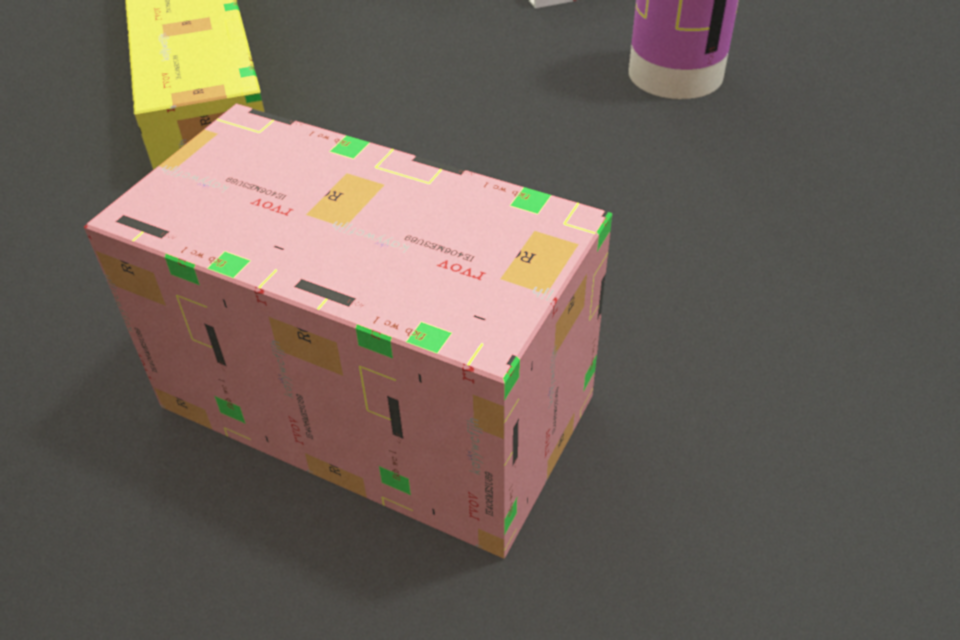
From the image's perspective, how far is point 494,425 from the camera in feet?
0.70

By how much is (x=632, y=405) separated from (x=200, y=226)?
0.475ft

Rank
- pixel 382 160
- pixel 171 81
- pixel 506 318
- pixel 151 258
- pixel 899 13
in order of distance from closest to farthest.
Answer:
1. pixel 506 318
2. pixel 151 258
3. pixel 382 160
4. pixel 171 81
5. pixel 899 13

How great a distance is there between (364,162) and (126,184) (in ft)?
0.56

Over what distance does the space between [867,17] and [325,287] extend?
376mm

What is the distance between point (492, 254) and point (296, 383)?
0.211 feet

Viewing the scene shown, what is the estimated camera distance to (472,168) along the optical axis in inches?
15.16

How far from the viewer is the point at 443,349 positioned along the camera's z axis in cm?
20.7

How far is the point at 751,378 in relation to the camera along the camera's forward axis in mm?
301

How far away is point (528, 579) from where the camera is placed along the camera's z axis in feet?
0.82

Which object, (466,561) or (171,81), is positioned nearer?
(466,561)

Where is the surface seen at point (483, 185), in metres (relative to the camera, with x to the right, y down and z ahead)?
(0.001, -0.037, 0.250)

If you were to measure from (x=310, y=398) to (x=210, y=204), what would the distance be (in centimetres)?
5.9

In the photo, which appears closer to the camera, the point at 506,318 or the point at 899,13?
the point at 506,318

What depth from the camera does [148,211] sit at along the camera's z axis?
0.24 m

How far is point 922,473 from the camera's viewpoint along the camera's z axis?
273 millimetres

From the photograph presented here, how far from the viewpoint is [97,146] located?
1.318ft

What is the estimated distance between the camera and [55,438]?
289 mm

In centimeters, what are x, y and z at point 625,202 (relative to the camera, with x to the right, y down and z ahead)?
(5.9, -4.8, 36.7)

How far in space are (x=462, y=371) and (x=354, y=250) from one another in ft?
0.16

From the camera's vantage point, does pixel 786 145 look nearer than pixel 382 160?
No

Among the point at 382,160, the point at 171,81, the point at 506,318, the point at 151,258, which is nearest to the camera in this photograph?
the point at 506,318

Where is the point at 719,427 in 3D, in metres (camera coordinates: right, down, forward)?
(0.076, 0.034, 0.287)
